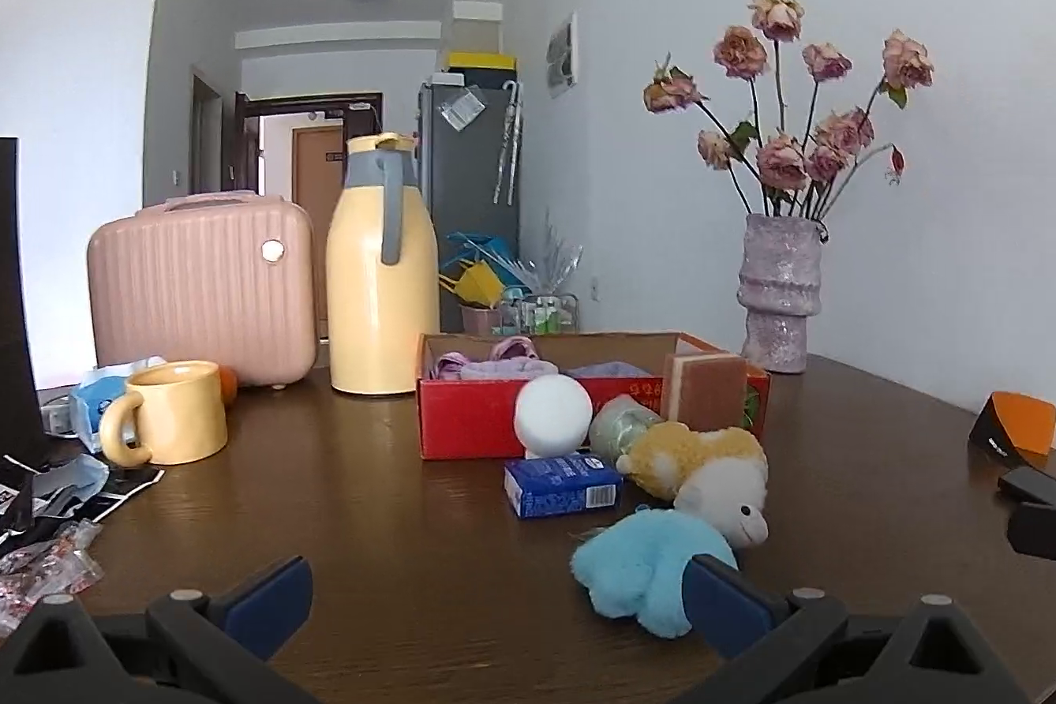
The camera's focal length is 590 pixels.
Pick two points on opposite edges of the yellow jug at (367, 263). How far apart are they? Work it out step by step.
Real size: about 13.1 cm
Edges: (326, 265), (437, 262)
Size in the image = sqrt((437 - 326)^2 + (265 - 262)^2) = 111 px
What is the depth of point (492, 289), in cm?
278.5
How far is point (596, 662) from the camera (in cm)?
25.8
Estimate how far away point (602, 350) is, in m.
0.707
